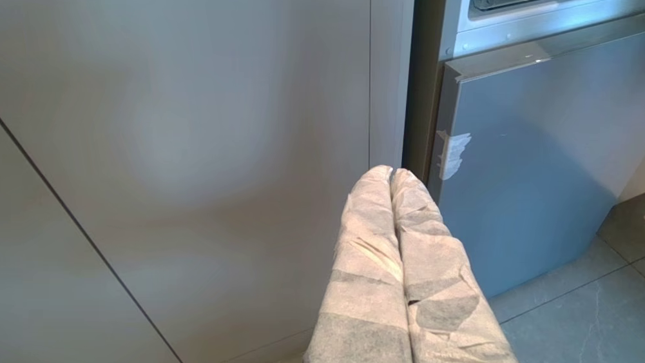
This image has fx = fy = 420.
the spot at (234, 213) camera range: 728 mm
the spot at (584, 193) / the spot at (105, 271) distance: 1032 mm
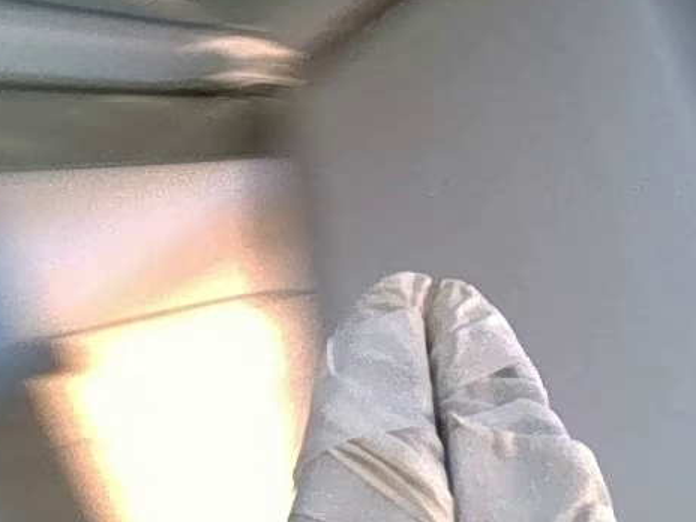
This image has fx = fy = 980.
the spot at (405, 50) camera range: 752 mm
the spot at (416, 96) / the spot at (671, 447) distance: 317 mm
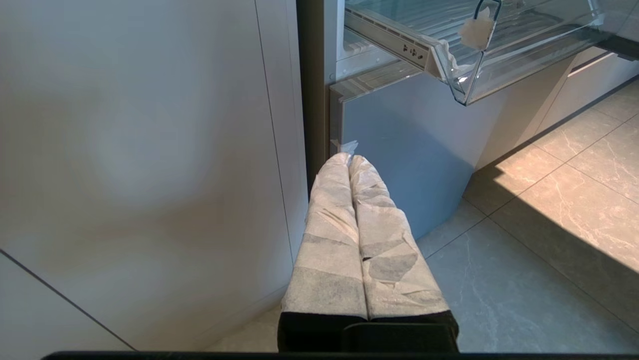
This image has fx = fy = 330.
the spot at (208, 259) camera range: 783 mm
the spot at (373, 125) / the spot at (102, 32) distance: 467 mm
